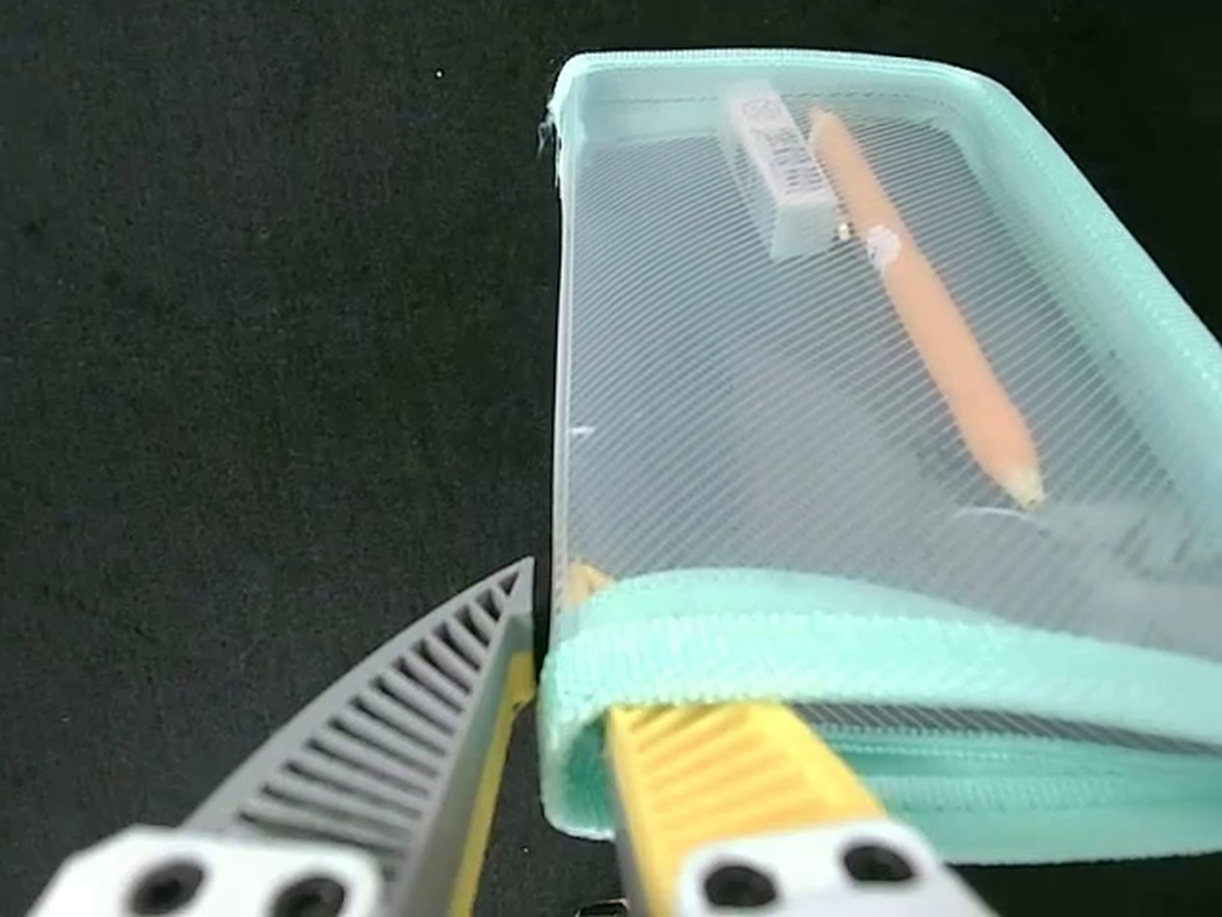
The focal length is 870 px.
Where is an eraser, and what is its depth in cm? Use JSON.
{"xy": [787, 191], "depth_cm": 20.1}
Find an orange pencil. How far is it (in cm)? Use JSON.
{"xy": [990, 425], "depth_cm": 16.6}
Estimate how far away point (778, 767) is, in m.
0.084
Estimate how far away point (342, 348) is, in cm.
26.5
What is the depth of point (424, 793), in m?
0.084
